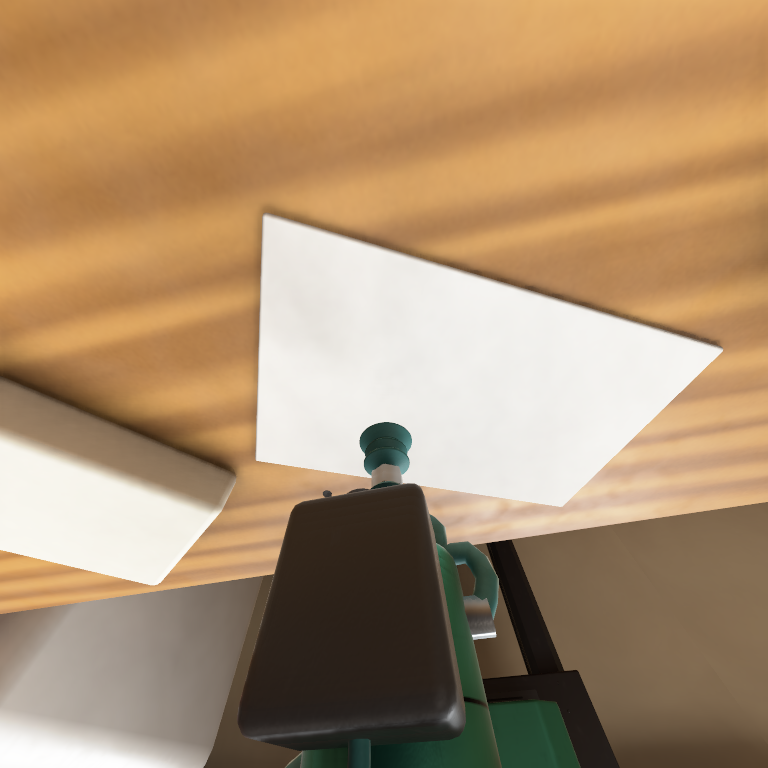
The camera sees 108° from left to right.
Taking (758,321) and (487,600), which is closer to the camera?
(487,600)

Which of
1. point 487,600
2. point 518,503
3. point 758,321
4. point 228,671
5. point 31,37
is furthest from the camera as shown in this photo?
point 228,671

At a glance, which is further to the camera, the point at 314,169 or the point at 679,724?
the point at 679,724

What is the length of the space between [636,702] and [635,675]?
0.065 m

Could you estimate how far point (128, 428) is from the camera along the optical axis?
0.615ft

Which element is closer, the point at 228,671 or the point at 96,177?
the point at 96,177

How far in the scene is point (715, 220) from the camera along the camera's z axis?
0.129 meters

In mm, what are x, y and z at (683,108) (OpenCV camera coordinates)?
(115, -106, 107)

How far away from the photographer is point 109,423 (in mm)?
179

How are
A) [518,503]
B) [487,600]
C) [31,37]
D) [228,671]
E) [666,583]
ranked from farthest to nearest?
[666,583] > [228,671] > [518,503] > [31,37] > [487,600]

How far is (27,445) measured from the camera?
0.149 metres

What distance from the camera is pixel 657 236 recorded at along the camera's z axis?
0.432ft

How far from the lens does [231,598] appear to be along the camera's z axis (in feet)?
2.495

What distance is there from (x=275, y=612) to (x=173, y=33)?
0.561 ft

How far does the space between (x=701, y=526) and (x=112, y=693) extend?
6.190 ft

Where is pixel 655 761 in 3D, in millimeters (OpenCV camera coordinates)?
(729, 1014, 751)

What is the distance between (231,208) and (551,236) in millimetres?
145

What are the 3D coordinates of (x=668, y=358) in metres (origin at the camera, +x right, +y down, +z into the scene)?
(0.167, -0.015, 0.164)

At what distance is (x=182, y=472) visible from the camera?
18.7 cm

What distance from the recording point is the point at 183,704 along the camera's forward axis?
1.906 feet

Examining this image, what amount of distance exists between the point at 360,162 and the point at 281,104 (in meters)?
0.033

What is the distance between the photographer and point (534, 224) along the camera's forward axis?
12.8cm

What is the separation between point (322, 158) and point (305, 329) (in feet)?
0.241
